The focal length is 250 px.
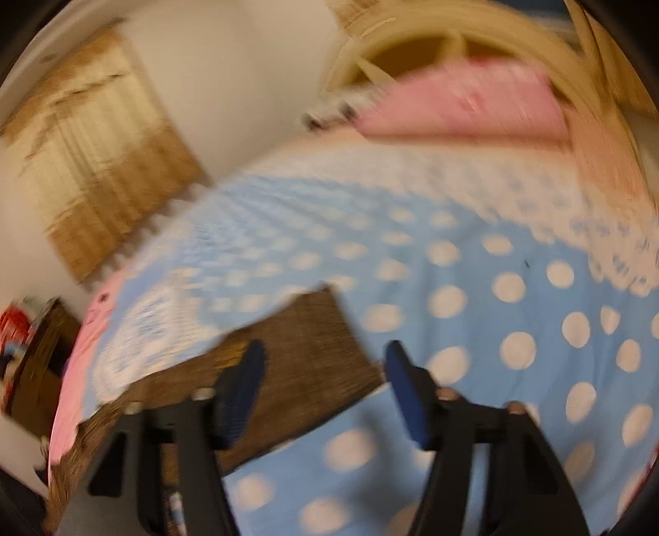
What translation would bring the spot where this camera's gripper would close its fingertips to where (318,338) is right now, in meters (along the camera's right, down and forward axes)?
(-0.003, 0.012, 0.081)

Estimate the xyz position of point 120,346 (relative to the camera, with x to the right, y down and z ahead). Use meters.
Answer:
(-0.410, 0.131, 0.381)

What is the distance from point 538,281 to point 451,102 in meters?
0.43

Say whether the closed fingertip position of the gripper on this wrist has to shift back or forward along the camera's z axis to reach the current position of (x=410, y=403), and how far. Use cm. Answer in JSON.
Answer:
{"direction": "back", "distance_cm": 5.0}

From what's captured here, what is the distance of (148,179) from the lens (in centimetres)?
146.4

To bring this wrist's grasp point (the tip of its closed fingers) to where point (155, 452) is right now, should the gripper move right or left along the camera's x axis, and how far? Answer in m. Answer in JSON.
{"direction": "left", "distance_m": 0.056}

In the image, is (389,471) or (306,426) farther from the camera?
(306,426)

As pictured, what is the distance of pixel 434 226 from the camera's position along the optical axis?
0.25m

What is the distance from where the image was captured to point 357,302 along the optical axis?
0.740 feet

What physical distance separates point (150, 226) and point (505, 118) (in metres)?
2.23

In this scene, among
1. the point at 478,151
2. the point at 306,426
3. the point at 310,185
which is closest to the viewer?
the point at 306,426

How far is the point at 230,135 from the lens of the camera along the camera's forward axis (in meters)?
1.66

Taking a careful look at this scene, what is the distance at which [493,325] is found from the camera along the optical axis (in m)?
0.15

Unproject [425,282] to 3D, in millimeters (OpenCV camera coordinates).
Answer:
(90, 0, 206)

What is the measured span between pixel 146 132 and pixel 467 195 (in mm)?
2068

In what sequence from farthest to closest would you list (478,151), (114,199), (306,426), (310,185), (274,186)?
(114,199)
(274,186)
(310,185)
(478,151)
(306,426)

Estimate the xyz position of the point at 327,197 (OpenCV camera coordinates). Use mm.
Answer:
(10, -142, 409)

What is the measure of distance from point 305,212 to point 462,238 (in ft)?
0.84

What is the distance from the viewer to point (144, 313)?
0.43 metres

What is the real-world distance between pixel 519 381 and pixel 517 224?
0.543 feet

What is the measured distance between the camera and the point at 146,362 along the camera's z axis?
11.97 inches

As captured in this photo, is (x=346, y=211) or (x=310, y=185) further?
(x=310, y=185)

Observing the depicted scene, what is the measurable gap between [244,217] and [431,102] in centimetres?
47.8

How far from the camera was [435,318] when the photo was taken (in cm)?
17.8

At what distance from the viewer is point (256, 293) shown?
302 mm

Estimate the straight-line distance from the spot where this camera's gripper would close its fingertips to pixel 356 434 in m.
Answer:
0.07

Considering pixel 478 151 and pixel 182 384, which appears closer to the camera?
pixel 182 384
